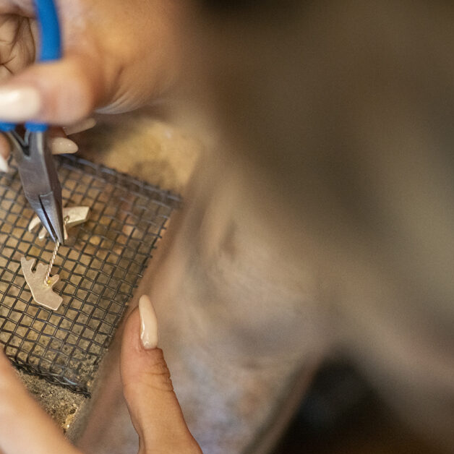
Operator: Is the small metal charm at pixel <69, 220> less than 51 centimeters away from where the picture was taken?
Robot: Yes.
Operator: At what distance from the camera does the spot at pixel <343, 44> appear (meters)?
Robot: 0.299 meters.
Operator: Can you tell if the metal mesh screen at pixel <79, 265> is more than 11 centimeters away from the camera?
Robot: Yes.
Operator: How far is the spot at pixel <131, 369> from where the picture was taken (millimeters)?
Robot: 223 millimeters.
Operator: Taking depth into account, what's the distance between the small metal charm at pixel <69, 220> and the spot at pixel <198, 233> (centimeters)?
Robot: 5.1 centimeters.
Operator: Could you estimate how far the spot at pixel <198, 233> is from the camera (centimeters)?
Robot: 27.2 centimeters.
